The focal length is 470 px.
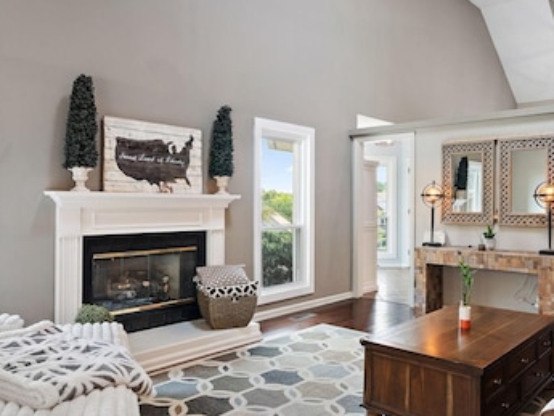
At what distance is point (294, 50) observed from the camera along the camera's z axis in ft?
17.4

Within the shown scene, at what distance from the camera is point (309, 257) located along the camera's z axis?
550 cm

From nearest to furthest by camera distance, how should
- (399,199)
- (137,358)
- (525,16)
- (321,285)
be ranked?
1. (137,358)
2. (321,285)
3. (525,16)
4. (399,199)

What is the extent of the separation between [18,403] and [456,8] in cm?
825

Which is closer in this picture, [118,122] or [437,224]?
[118,122]

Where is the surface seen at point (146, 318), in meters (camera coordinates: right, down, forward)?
(-1.09, 0.95, 4.16)

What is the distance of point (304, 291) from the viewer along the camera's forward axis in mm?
5413

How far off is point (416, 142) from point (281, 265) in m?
2.18

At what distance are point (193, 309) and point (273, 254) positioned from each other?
117 centimetres

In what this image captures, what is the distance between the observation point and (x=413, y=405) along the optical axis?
93.3 inches

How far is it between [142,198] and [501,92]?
25.5ft

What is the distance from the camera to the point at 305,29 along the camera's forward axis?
541 centimetres

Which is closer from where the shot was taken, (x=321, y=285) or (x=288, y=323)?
(x=288, y=323)

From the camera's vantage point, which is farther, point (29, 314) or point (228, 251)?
point (228, 251)

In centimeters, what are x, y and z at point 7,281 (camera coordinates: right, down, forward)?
(-182, 51, 343)

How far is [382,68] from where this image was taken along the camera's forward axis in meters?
6.44

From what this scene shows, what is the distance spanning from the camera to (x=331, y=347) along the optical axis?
392cm

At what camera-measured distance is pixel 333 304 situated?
5.65 meters

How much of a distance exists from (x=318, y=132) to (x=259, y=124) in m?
0.91

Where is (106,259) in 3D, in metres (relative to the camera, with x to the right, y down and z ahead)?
(-1.35, 0.42, 3.97)

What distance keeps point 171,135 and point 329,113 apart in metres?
2.20

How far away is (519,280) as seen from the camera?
480cm

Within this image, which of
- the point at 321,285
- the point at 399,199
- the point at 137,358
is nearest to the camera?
the point at 137,358
